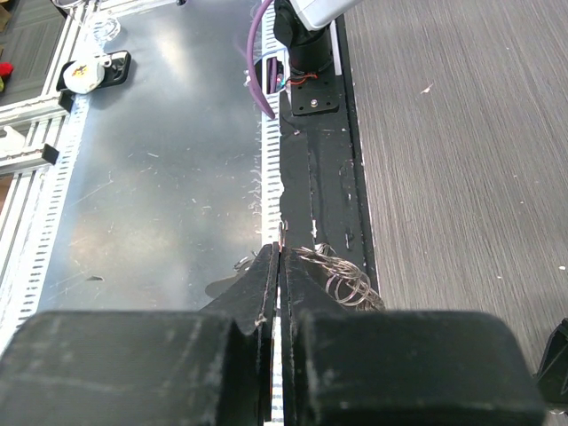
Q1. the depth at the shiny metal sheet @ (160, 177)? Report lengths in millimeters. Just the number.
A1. 532

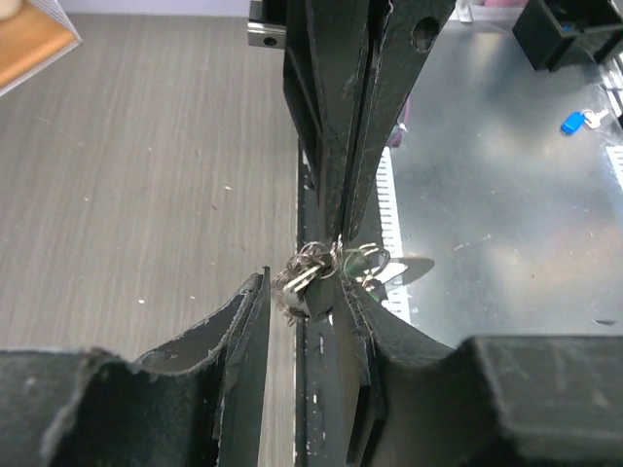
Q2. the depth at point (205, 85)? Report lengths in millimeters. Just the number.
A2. 609

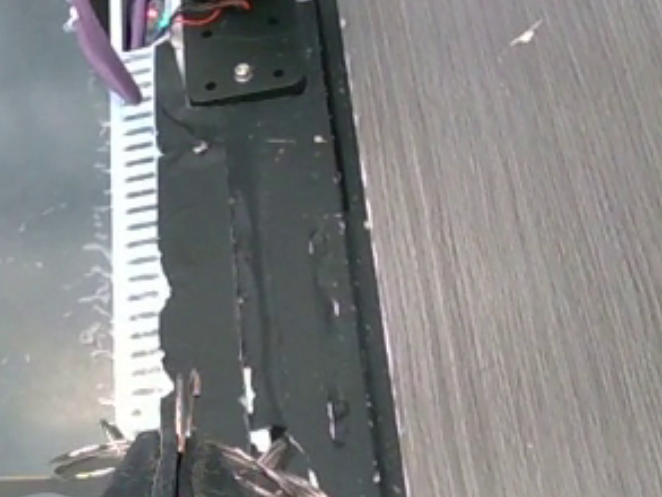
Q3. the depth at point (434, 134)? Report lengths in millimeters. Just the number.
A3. 501

